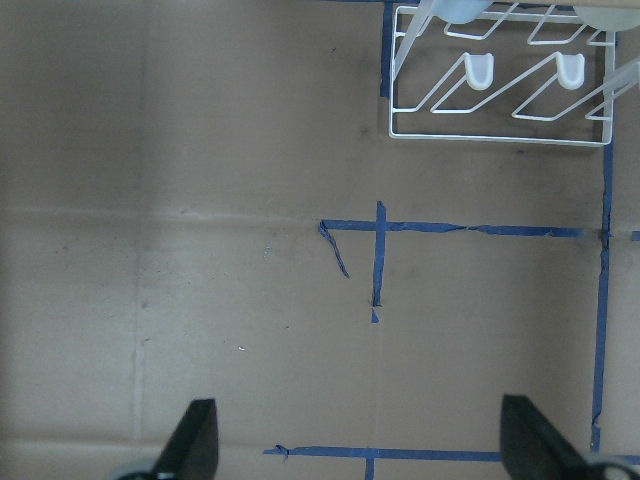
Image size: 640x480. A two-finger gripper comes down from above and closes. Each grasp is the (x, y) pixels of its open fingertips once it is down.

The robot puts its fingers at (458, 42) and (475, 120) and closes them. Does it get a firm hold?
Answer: Yes

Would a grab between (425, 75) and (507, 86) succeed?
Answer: Yes

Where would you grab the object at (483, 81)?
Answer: [[440, 58], [487, 105]]

